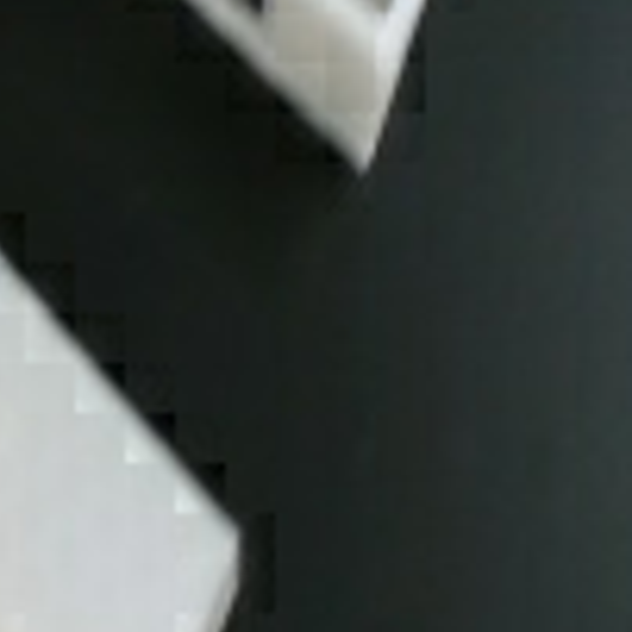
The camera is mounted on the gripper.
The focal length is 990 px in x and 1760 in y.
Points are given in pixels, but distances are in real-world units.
**Question:** how far is it point [472, 278] to point [278, 610]
Tell me briefly.
**Answer:** Just about 6.7 centimetres.

**Question:** Depth estimate for point [628, 316], please. Tell me briefly.
**Answer:** Approximately 25.5 centimetres.

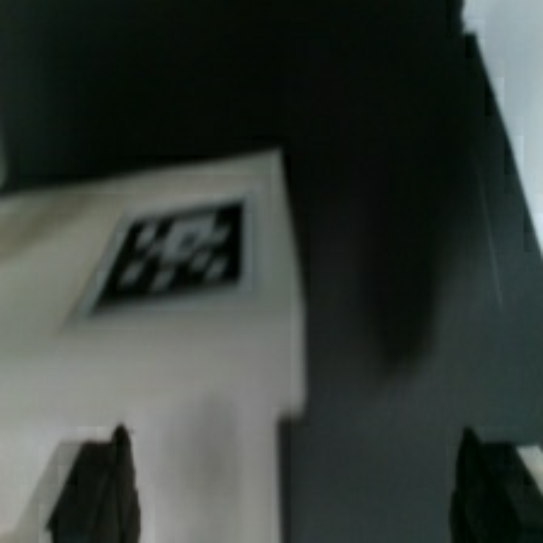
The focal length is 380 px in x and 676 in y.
**Question:** how far is it point [432, 452] to point [146, 54]
Tell me briefly.
**Answer:** Just about 9.4 centimetres.

**Question:** Depth estimate for point [178, 66], please. Tell me briefly.
**Answer:** Approximately 8.4 centimetres.

